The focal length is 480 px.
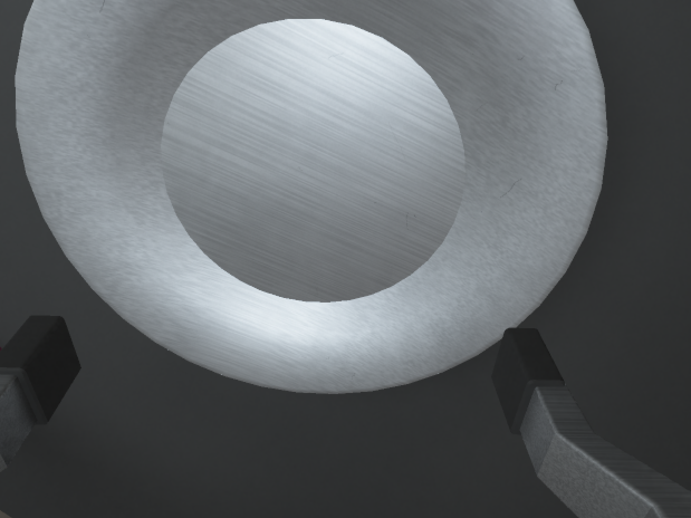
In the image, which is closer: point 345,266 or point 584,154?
point 584,154

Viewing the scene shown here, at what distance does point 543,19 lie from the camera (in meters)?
0.168

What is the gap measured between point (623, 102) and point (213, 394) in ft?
0.919

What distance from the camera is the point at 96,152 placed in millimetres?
213

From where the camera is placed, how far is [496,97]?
0.194m

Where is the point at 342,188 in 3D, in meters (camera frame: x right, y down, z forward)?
(-0.002, -0.033, 0.226)

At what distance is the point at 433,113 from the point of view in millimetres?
204

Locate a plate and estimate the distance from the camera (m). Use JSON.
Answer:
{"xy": [315, 170], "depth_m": 0.222}

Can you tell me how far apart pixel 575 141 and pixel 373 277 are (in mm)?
113

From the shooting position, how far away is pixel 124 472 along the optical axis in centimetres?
37.6

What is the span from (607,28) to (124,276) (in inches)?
9.49

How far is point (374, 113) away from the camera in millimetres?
206

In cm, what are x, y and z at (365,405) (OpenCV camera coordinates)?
(1.3, 9.6, 31.7)

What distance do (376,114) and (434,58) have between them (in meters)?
0.032

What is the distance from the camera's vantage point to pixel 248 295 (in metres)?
0.263

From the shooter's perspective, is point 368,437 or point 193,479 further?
point 193,479

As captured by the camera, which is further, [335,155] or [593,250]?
[593,250]

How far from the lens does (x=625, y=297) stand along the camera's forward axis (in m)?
0.257
